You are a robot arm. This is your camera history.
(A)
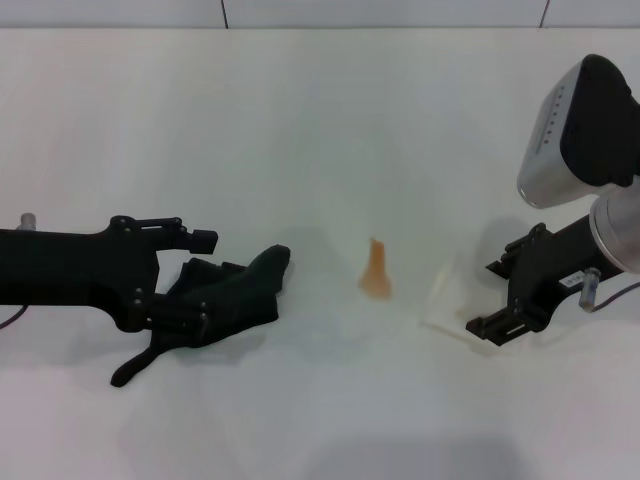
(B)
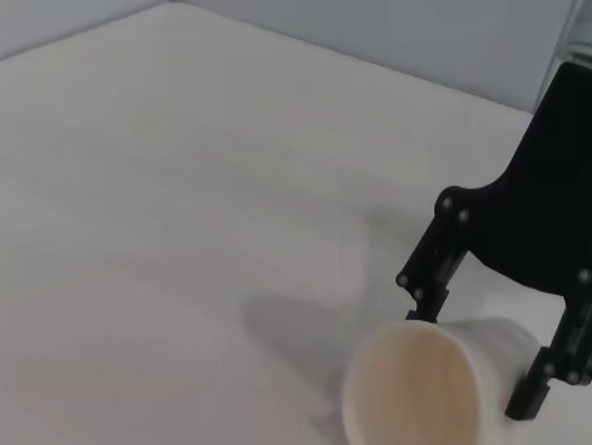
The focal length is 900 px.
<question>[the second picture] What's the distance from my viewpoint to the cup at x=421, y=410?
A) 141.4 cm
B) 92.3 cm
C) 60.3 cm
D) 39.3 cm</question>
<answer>D) 39.3 cm</answer>
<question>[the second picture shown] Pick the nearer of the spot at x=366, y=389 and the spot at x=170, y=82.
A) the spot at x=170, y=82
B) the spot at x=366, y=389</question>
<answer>B) the spot at x=366, y=389</answer>
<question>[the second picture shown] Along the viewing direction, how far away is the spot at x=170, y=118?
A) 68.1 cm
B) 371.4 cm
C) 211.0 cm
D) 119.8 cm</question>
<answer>A) 68.1 cm</answer>
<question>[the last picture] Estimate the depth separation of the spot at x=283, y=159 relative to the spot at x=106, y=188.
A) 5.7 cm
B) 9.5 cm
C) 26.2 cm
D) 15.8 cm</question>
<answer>B) 9.5 cm</answer>
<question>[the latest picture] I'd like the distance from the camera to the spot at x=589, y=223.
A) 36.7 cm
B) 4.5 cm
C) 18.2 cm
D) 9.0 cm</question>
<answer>A) 36.7 cm</answer>
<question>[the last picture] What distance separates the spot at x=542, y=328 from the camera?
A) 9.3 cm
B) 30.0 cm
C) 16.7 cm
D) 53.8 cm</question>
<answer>D) 53.8 cm</answer>
